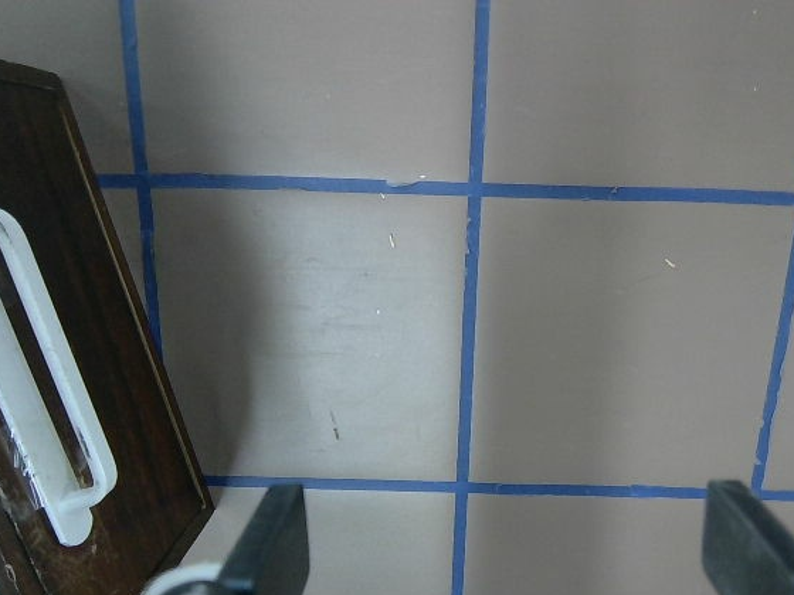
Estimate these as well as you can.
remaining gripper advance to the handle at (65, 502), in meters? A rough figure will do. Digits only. 0.18
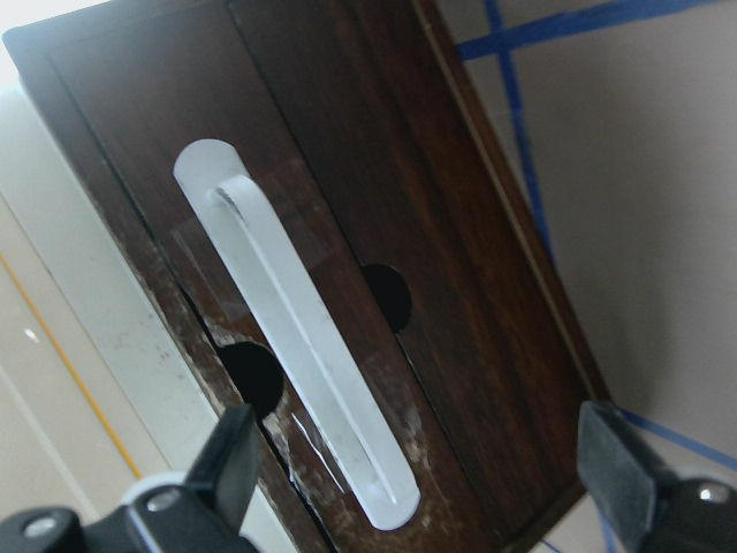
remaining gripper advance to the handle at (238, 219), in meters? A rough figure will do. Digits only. 0.07
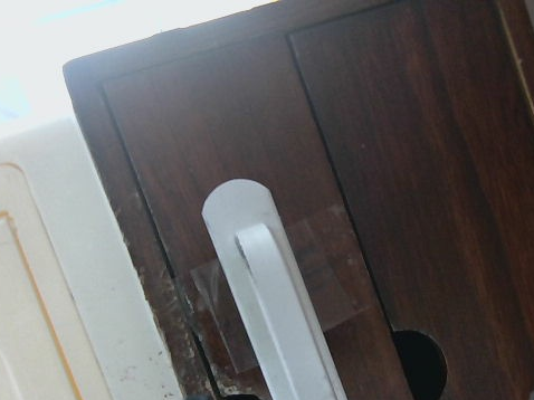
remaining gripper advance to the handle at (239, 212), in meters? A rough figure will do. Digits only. 0.07
